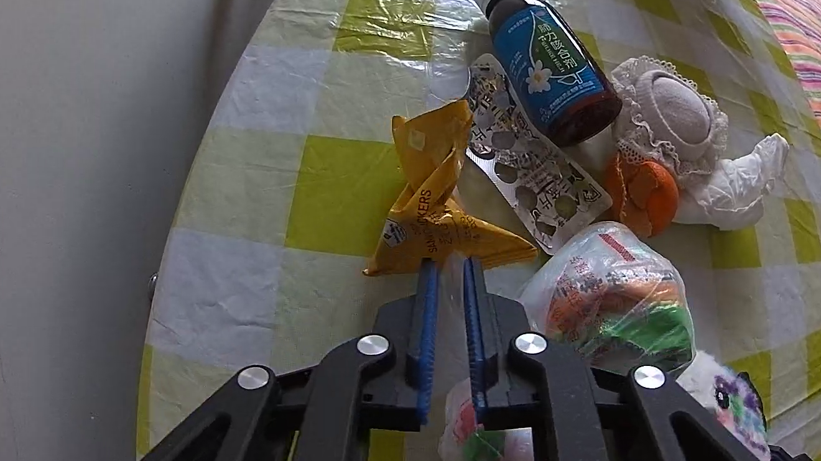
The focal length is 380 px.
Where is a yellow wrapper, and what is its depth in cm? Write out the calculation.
Pixel: (425, 223)
Endpoints: (439, 108), (450, 253)
Apparent span = sqrt((450 - 439)^2 + (253 - 108)^2) = 145 px
Physical span: about 4.8 cm
Distance = focal length * physical span / apparent span = 380 * 4.8 / 145 = 12.6 cm
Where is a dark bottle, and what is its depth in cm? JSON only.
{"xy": [567, 97], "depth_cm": 16.5}
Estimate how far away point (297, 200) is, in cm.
16.1
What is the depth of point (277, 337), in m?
0.14
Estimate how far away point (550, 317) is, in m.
0.12
